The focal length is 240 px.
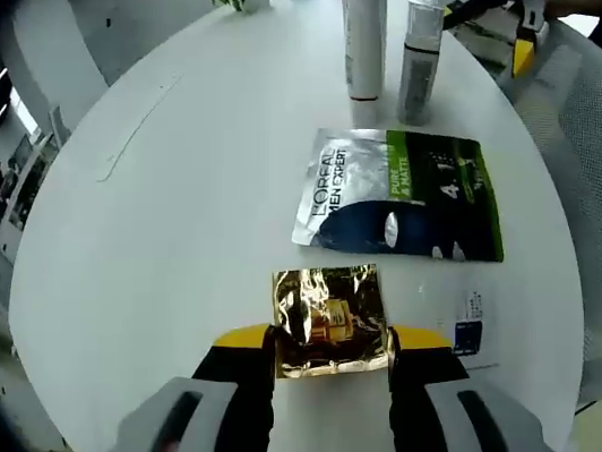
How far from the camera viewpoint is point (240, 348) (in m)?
0.085

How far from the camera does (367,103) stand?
0.598 feet

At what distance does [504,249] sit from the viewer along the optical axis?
13.2 centimetres

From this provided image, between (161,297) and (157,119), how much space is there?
0.289m

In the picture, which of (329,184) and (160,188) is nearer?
(329,184)

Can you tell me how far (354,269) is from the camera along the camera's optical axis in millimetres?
143

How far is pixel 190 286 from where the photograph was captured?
16.7 cm

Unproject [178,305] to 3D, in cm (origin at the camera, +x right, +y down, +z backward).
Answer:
(-9.7, 6.1, -16.2)

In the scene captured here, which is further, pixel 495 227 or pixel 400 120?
pixel 400 120

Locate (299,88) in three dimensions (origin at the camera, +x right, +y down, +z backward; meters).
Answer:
(-0.006, -0.167, -0.259)

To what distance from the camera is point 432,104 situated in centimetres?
21.3

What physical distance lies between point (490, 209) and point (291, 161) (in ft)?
0.569

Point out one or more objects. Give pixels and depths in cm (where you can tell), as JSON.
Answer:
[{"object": "clear-capped pump bottle", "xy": [420, 50]}, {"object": "white table", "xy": [186, 209], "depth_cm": 20.2}, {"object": "tall white tube", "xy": [363, 27], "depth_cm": 12.1}, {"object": "gold foil sachet", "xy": [329, 320], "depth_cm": 12.0}]

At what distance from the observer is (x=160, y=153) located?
0.256 meters

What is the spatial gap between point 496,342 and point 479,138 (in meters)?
0.193

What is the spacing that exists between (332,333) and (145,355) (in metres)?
0.159

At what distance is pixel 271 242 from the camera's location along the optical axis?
17.1 centimetres

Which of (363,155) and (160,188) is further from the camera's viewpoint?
(160,188)
